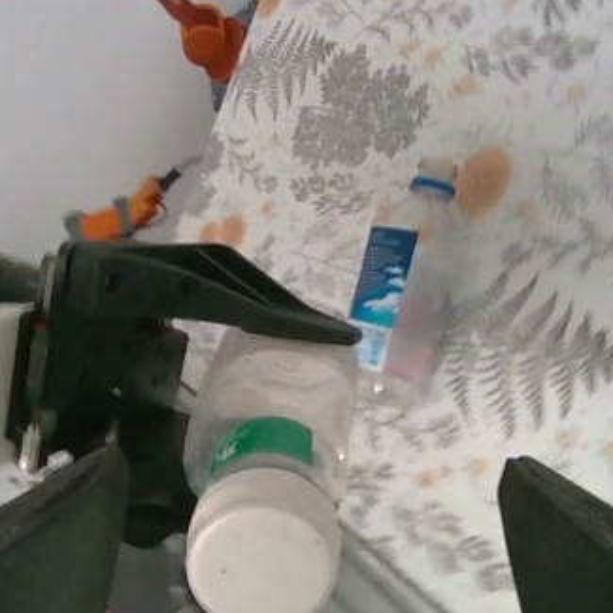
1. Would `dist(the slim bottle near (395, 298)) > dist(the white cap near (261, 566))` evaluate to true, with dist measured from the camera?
Yes.
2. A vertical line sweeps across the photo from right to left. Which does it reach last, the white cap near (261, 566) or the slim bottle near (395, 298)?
The white cap.
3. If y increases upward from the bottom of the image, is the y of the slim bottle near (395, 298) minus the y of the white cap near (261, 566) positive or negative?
Positive.
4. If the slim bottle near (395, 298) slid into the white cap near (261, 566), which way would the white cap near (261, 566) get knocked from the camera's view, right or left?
Left.
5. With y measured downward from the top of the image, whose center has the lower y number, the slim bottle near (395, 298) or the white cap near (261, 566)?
The slim bottle.
